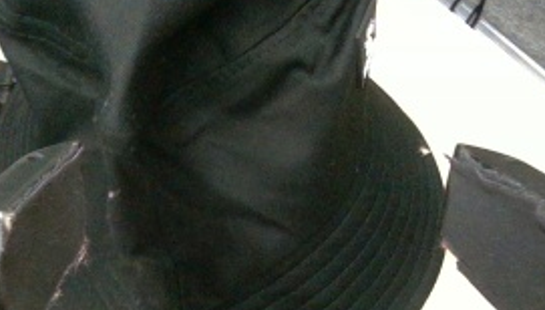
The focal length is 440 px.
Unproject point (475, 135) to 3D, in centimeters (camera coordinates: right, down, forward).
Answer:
(20.3, -2.0, 46.9)

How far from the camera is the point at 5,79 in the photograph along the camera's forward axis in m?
0.326

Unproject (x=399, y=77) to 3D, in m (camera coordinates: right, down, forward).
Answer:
(0.137, -0.085, 0.498)

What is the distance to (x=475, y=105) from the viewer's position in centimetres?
48.7

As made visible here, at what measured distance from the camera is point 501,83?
0.504 metres

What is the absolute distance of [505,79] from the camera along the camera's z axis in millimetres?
507

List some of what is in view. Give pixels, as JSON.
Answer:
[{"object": "hat", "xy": [226, 107]}]

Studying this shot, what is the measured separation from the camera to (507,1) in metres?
1.427

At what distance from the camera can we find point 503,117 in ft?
1.578

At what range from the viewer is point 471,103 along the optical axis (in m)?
0.488

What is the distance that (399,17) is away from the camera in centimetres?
54.0

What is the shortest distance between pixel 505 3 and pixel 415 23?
108.5cm
